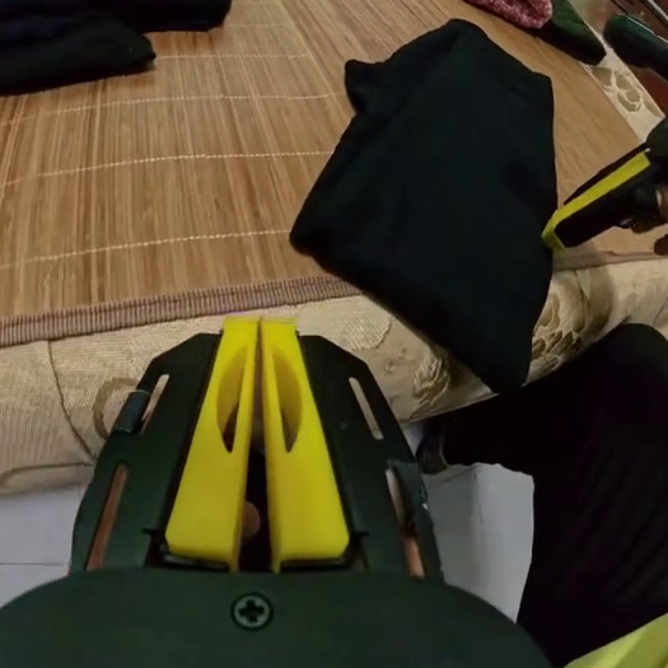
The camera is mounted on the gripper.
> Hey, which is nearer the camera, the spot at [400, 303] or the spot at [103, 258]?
The spot at [103, 258].
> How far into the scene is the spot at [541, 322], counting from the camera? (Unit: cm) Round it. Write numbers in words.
Thirty-two centimetres.
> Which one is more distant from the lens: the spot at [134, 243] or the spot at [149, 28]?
The spot at [149, 28].
